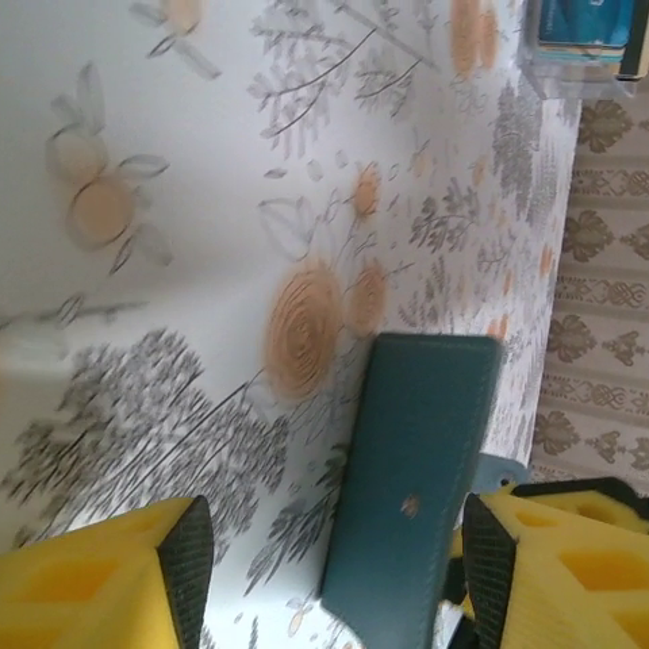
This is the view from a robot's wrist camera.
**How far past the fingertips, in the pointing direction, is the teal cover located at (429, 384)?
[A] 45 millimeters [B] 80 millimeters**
B

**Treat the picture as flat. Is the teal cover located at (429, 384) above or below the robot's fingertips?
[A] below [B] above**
B

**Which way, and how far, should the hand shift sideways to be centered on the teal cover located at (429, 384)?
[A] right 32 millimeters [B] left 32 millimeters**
A

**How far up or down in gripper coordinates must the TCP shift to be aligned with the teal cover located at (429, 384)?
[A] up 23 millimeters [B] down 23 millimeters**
B

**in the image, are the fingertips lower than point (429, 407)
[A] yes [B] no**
A

